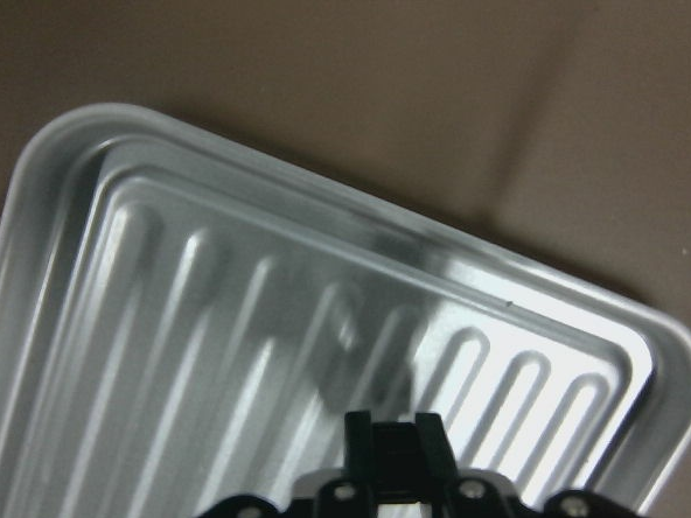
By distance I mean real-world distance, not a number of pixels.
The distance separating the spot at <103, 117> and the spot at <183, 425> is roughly 0.093 meters.
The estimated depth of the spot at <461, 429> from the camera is 0.170 meters.
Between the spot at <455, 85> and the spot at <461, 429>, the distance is 0.103 meters.
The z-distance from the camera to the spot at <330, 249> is 0.154 meters.
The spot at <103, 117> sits 0.133 meters from the camera.
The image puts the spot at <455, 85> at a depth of 0.144 meters.
